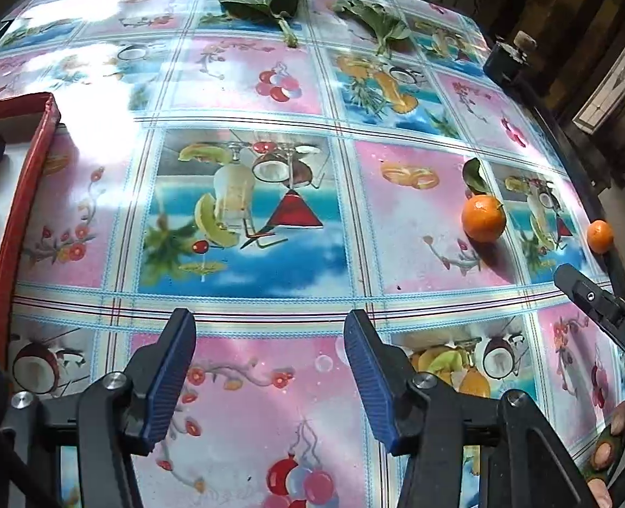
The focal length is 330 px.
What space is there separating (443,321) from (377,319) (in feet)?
0.16

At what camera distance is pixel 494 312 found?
0.718 ft

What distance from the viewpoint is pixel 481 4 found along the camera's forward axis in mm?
1024

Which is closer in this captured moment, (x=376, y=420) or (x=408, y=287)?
(x=376, y=420)

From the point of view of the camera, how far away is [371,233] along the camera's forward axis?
222mm

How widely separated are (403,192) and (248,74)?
0.565 ft

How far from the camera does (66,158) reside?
19.0 cm

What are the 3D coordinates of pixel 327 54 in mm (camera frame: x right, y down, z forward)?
(22, -214, 315)

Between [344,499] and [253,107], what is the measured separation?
11.03 inches

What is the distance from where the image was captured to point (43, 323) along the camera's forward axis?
142mm

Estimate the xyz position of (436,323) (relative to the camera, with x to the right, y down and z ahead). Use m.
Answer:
(0.081, 0.046, 0.205)

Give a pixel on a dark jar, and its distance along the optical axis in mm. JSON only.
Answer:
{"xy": [505, 61], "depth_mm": 366}

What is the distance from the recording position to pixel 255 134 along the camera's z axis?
23.6cm

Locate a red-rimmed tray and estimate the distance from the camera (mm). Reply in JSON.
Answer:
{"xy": [24, 199], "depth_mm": 149}

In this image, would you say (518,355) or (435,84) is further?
(435,84)

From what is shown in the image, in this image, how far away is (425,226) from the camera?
0.777 ft

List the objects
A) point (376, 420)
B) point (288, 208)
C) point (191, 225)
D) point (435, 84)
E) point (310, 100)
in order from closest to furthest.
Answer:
point (376, 420)
point (191, 225)
point (288, 208)
point (310, 100)
point (435, 84)

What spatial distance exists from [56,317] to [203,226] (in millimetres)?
107

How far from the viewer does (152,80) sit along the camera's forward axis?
0.24m
